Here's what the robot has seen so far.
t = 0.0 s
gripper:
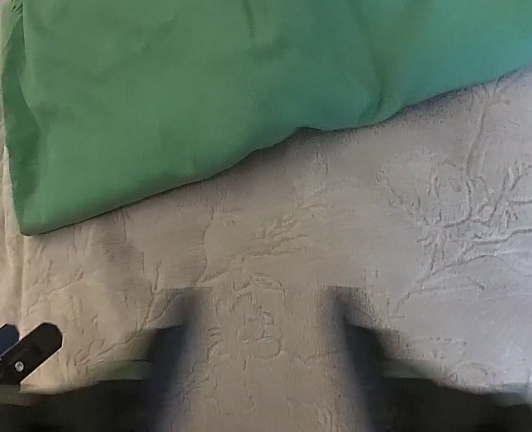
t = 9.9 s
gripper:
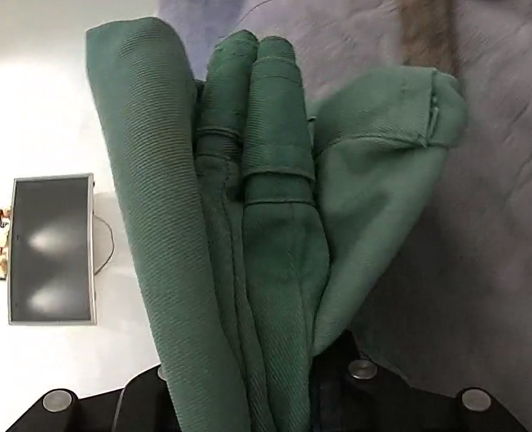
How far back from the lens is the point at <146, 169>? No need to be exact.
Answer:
~7 cm
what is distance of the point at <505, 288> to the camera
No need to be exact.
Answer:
~13 cm
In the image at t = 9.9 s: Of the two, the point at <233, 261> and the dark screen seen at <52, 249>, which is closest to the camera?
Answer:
The point at <233, 261>
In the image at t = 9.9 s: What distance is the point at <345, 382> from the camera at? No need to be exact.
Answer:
~8 cm
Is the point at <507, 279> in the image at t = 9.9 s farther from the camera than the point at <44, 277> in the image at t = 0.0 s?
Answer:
No
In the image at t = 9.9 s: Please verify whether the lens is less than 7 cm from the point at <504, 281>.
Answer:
No
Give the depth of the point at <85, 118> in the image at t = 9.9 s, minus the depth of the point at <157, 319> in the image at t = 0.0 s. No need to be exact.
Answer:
155 cm
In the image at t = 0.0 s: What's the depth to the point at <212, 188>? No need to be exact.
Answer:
~22 cm
